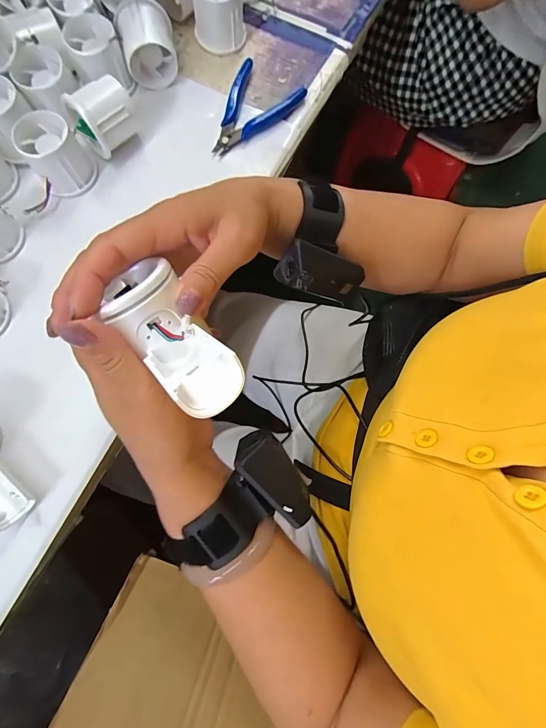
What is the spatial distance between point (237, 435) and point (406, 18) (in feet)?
2.370

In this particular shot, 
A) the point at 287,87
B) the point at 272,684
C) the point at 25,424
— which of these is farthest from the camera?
the point at 287,87

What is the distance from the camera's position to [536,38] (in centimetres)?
53.4

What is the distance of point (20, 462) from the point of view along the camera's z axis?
299 millimetres

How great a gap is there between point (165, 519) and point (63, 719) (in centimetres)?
19.5

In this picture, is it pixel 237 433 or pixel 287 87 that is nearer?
pixel 287 87

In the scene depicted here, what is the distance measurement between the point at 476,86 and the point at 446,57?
69mm

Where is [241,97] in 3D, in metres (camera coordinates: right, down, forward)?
(-0.035, -0.297, 0.389)

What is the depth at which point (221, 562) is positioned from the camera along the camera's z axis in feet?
0.725

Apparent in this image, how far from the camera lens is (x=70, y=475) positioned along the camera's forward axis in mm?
305

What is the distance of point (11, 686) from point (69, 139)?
2.817 feet

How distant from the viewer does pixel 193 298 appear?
198mm

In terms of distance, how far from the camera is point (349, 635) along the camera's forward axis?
24.4cm

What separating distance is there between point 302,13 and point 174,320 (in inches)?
18.47

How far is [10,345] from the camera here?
32.7 centimetres

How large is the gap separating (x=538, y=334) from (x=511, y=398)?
1.49 inches

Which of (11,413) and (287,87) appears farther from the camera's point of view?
(287,87)

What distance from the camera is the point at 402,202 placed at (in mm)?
300

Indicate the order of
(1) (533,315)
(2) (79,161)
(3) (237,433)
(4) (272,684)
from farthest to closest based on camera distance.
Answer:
(3) (237,433), (2) (79,161), (4) (272,684), (1) (533,315)

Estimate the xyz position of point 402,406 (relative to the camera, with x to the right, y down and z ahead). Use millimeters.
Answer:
(88, 29, 237)

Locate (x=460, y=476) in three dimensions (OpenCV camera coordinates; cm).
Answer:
(10.1, 6.1, 18.9)

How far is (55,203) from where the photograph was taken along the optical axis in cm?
36.1

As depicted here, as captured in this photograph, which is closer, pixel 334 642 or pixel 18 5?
pixel 334 642
